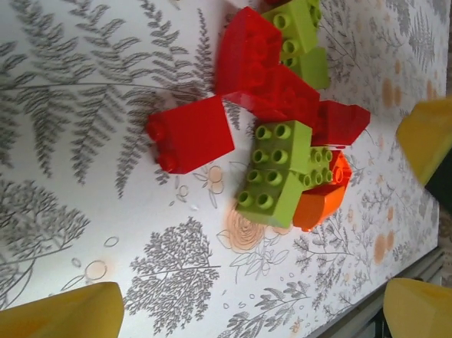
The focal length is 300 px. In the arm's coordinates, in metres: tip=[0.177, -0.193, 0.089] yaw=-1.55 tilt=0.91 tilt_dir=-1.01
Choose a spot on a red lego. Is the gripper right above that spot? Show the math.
Red lego: at (192, 136)
Spot straight below the gripper: (135, 252)
Gap right in the picture: about 0.022 m
Gap up in the picture: about 0.058 m
Picture right, in the arm's axes = (cos(yaw), sin(yaw)) = (cos(-1.55), sin(-1.55)) = (0.021, -1.000)
Picture up, in the arm's axes = (-sin(yaw), cos(yaw)) = (1.000, 0.021)
Move = gap right * picture right + gap up * picture up = 0.022 * (0.021, -1.000) + 0.058 * (1.000, 0.021) = (0.058, -0.021) m
Goal = tip + move = (0.177, -0.193) + (0.058, -0.021) = (0.235, -0.214) m
Length of the move = sqrt(0.058^2 + (-0.021)^2) = 0.062 m
Lined up (within 0.02 m)? 0.062 >= 0.02, so no
